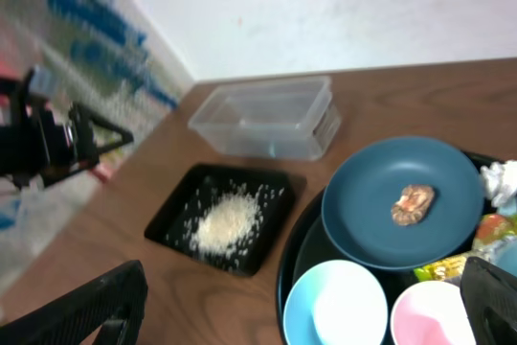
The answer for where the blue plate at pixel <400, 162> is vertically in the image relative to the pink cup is up.
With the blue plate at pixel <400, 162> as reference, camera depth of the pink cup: closer.
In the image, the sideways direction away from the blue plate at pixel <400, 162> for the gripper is left.
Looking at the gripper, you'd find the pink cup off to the right in this shot.
